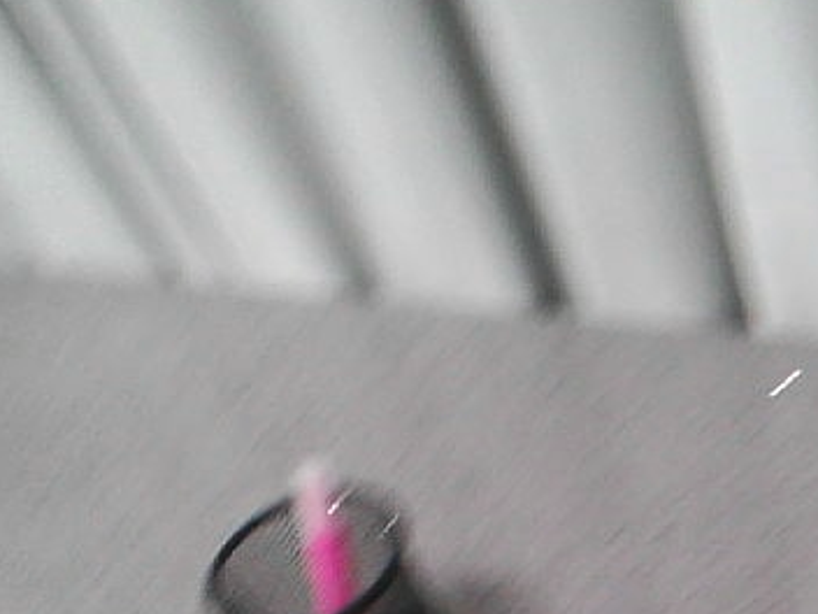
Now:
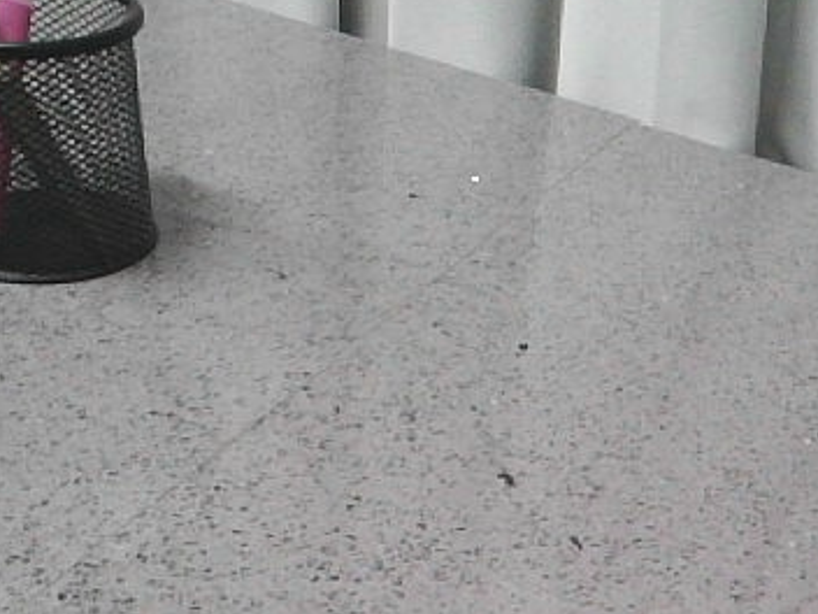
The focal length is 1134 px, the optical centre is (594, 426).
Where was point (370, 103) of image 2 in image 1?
[599, 403]
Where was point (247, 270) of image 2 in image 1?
out of view
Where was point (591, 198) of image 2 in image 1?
out of view
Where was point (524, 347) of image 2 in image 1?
out of view
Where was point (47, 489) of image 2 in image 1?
out of view
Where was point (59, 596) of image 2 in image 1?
out of view
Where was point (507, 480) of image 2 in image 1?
out of view
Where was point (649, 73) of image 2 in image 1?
out of view
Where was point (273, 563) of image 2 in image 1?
out of view
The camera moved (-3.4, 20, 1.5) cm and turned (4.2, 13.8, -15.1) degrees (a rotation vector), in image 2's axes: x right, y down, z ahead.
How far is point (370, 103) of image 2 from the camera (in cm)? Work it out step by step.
Match in image 1: (599, 403)
Lens distortion: small
Corrected for the turn = (599, 403) rotated by (-4.2, -13.8, 15.1) degrees = (319, 452)
Shift in y = 452 − 103 = 349 px
Pixels from centre = 452 − 426 = 26 px
Depth = (focal length × move down − pixels from centre × move ahead) ÷ shift = (1134 × 20 − 26 × 1.5) ÷ 349 = (22680 − 39) ÷ 349 = 22641 ÷ 349 = 64.9 cm
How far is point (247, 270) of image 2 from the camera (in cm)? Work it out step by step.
Match in image 1: out of view, so can't triangulate
Depth by eye ≈ 48.6 cm
